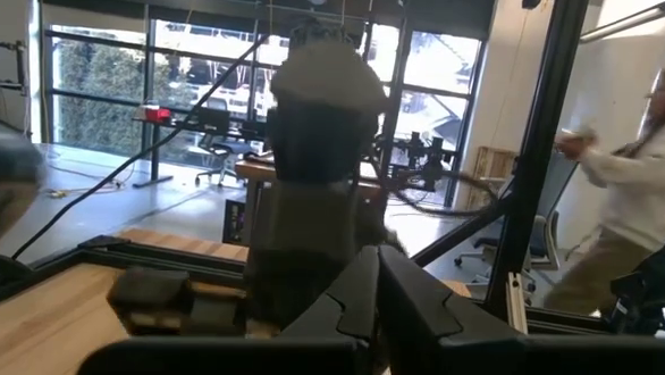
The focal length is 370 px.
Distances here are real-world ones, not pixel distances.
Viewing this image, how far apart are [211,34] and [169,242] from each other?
13.033 feet

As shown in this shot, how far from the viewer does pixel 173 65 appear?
169.02 inches

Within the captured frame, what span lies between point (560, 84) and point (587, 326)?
0.424 m

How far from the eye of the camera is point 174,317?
0.185 metres

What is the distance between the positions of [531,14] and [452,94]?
109.6 centimetres

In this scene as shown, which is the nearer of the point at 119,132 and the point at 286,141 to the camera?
the point at 286,141

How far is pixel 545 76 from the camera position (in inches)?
21.10

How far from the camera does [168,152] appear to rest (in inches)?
178.39

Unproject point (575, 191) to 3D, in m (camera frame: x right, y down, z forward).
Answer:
(2.445, 0.039, 3.574)

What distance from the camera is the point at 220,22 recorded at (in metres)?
4.133

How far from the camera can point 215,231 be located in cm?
321.8

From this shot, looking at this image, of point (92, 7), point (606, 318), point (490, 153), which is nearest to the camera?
point (606, 318)

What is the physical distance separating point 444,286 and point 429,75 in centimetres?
410.5

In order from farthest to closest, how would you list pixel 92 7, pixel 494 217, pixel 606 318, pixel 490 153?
pixel 92 7, pixel 490 153, pixel 606 318, pixel 494 217

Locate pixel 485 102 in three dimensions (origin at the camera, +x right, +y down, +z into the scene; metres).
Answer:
(1.623, -0.898, 3.857)

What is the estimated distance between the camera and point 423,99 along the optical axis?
391.0 cm

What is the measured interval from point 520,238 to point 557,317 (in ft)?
0.638

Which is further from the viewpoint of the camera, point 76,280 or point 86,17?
point 86,17

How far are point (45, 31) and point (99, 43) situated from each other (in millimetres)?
662

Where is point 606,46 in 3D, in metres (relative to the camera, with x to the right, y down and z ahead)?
(2.777, -1.433, 3.617)

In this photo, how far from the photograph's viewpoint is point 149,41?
4.276 m

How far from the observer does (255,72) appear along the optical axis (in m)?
3.892

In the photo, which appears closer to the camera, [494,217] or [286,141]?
[286,141]
